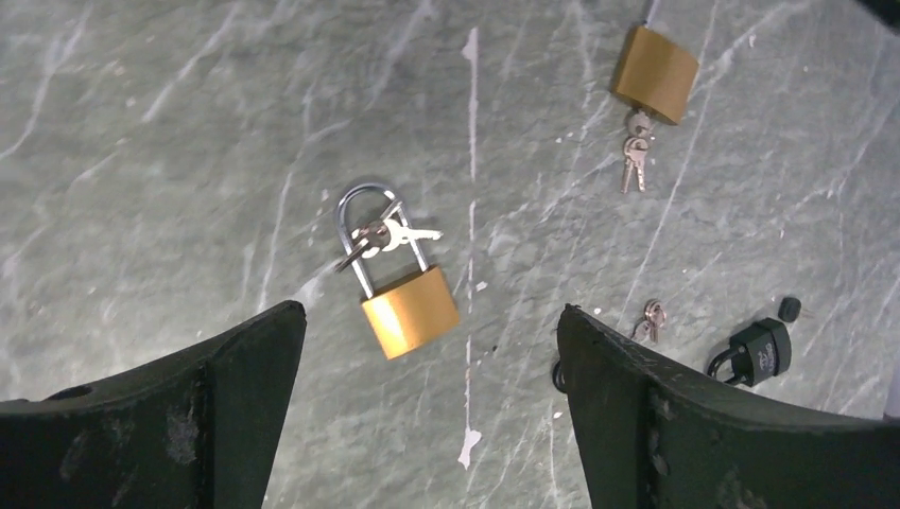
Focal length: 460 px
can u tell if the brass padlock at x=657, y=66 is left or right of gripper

Hmm, right.

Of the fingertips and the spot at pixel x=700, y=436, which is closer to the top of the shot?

The fingertips are nearer the top of the shot than the spot at pixel x=700, y=436.

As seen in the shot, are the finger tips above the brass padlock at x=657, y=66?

No.

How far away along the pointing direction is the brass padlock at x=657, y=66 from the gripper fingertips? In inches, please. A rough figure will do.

The brass padlock at x=657, y=66 is 10in ahead.

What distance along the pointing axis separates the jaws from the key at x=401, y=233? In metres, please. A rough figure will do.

That'd be 0.12m.

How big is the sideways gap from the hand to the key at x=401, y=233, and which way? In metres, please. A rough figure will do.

About 0.03m to the left, I think.

